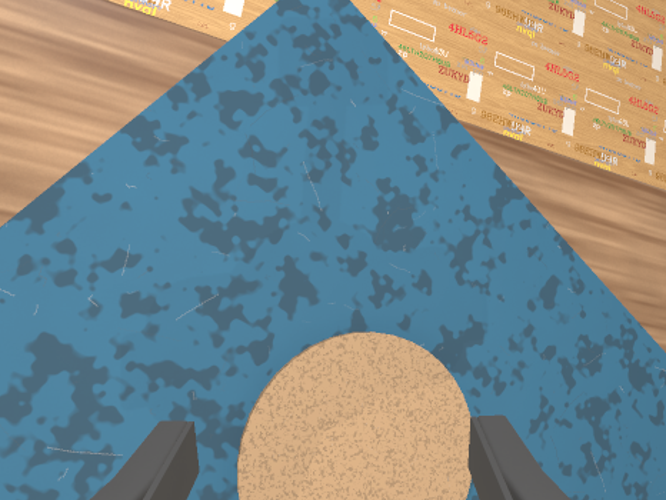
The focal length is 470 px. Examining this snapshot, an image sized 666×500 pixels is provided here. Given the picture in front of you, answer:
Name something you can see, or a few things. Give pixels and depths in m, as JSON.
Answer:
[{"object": "coaster", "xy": [355, 463], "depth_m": 0.191}]

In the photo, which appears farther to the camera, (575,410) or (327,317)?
(575,410)

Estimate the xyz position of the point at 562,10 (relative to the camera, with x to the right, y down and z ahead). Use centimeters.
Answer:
(63.2, -65.9, 125.3)

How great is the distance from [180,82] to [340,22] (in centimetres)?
7.8

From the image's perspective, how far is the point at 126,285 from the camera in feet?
0.586

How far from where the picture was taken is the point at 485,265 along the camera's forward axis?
0.222m

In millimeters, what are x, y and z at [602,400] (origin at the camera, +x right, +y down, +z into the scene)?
(140, 78, 233)

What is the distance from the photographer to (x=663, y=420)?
24.3 cm

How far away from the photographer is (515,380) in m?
0.220

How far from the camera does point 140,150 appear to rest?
185 millimetres

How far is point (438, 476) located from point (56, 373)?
157mm

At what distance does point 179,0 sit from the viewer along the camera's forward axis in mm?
969

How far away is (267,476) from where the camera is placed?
0.181 meters

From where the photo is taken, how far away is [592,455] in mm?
228

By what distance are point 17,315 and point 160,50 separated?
0.369 ft

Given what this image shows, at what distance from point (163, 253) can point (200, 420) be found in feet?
0.215
